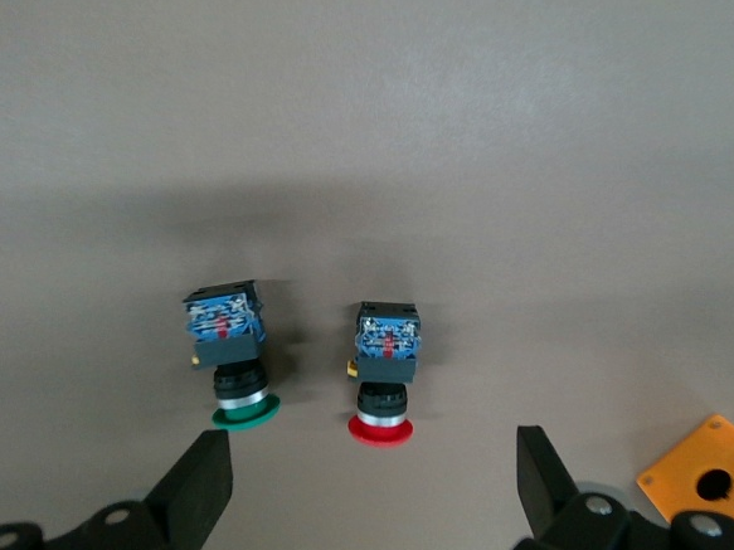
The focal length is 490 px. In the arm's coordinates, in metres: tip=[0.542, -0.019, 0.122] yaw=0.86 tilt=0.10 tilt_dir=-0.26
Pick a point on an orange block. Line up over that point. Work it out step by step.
Orange block: at (718, 470)
Going straight down, the gripper lands at: (374, 328)
Error right in the image ≈ 0.205 m
Error up in the image ≈ -0.097 m
Image right, in the arm's axes = (cos(yaw), sin(yaw)) = (cos(0.86), sin(0.86)) = (0.652, 0.758)
Image up, in the arm's axes = (-sin(yaw), cos(yaw)) = (-0.758, 0.652)
Move = error right × image right + error up × image up = 0.205 × (0.652, 0.758) + (-0.097) × (-0.758, 0.652) = (0.207, 0.092) m
Goal = tip + move = (0.542, -0.019) + (0.207, 0.092) = (0.749, 0.073) m
Length of the move = √(0.207² + 0.092²) = 0.227 m
Already lined up (within 0.02 m)? 0.227 ≥ 0.02, so no
